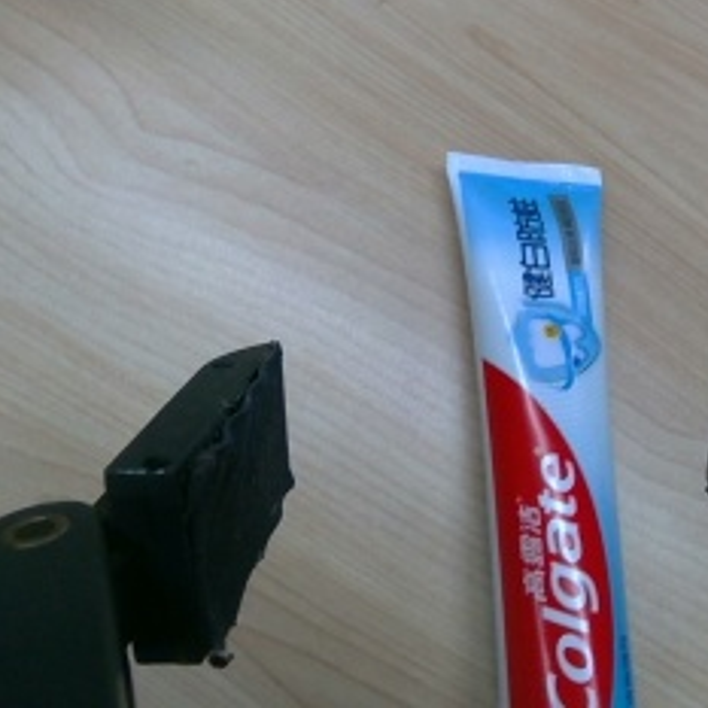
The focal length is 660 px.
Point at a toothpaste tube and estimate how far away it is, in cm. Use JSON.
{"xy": [527, 205], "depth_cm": 23.0}
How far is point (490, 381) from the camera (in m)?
0.204
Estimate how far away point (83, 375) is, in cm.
20.7
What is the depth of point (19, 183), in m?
0.219
